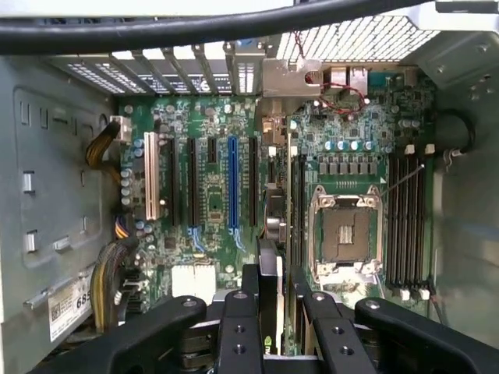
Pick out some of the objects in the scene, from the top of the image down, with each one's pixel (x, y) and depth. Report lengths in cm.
- red wire: [362, 102]; 30.3 cm
- blue PCIe slot: [233, 142]; 30.8 cm
- metal slot cover: [151, 150]; 30.0 cm
- black yellow cable bundle: [95, 151]; 24.6 cm
- black RAM slot: [212, 153]; 30.6 cm
- green motherboard: [216, 161]; 30.7 cm
- black RAM slot: [271, 171]; 31.0 cm
- black PCIe slot: [420, 187]; 31.3 cm
- black PCIe slot: [253, 192]; 30.9 cm
- black PCIe slot: [412, 194]; 31.5 cm
- black PCIe slot: [193, 202]; 31.0 cm
- black PCIe slot: [174, 209]; 31.0 cm
- black yellow cable bundle: [121, 231]; 28.2 cm
- CPU socket: [345, 238]; 31.8 cm
- black PCIe slot: [391, 268]; 31.9 cm
- black yellow cable bundle: [103, 290]; 23.9 cm

